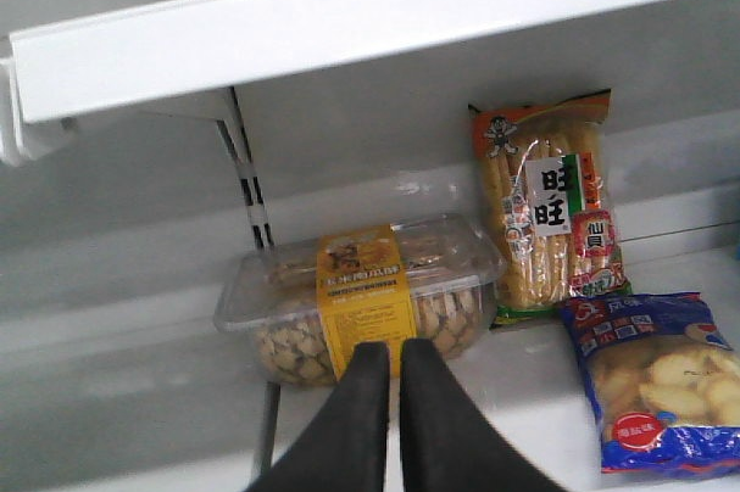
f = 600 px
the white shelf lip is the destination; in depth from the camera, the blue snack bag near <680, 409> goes closer
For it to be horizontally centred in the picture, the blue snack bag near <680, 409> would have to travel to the left.
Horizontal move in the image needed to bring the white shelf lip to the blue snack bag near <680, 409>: right.
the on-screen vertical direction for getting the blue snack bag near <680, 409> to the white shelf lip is up
